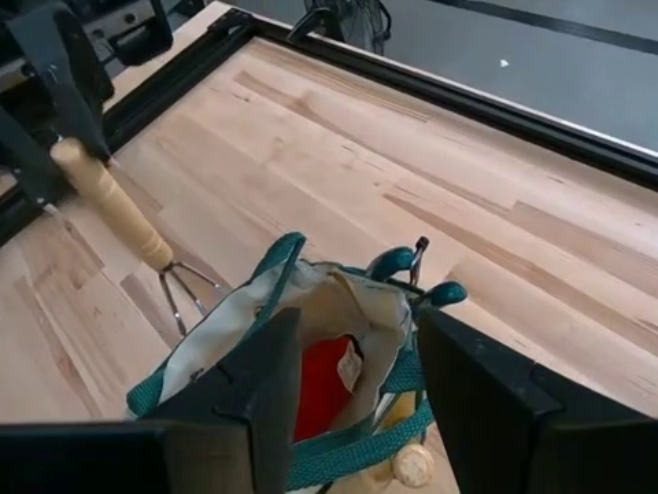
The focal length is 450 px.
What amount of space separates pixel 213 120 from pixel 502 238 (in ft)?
1.434

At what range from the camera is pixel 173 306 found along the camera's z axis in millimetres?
476

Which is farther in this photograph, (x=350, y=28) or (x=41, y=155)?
(x=350, y=28)

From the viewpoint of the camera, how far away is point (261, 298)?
0.295m

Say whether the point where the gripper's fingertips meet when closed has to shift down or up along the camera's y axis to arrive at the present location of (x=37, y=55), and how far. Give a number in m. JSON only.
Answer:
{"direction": "up", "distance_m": 0.109}

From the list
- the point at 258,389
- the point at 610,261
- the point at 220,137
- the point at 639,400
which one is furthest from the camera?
the point at 220,137

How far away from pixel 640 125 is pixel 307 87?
1315 millimetres

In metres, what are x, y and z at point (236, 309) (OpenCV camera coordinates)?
(-0.061, 0.041, 0.293)

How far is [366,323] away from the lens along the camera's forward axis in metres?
0.262

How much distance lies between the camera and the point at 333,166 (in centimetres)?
52.7

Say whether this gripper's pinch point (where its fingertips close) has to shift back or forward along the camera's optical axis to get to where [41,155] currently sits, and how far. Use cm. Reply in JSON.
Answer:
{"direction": "forward", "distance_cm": 8.5}

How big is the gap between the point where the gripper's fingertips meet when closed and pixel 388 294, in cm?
14.3

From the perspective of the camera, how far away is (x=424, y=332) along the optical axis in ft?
0.327

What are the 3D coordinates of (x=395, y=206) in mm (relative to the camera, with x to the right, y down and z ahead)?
(70, -43, 472)

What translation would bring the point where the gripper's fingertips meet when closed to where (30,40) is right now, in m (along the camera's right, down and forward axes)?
(-0.151, -0.116, 0.097)

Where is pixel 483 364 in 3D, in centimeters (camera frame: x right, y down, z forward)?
(2.6, 2.0, 7.4)

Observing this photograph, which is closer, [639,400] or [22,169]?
[22,169]

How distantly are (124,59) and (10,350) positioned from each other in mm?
420

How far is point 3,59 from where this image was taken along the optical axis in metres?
0.221

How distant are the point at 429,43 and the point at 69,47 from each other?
1.990 m

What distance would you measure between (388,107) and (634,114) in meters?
1.313

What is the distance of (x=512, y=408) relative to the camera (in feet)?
0.211

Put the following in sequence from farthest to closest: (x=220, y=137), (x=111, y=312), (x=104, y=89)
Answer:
1. (x=220, y=137)
2. (x=111, y=312)
3. (x=104, y=89)

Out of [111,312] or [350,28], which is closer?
[111,312]

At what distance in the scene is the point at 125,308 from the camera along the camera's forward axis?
49.7 cm

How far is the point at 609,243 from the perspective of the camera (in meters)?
0.387

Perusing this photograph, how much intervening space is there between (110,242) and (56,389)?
0.185m
